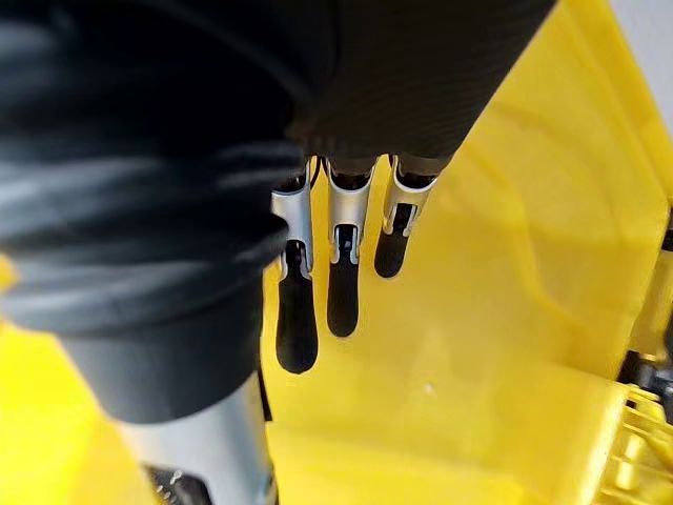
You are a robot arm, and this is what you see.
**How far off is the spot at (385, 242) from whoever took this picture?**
approximately 5.6 in

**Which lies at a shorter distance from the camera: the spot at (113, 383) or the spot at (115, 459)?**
the spot at (113, 383)

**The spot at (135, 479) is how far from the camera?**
approximately 3.9 in

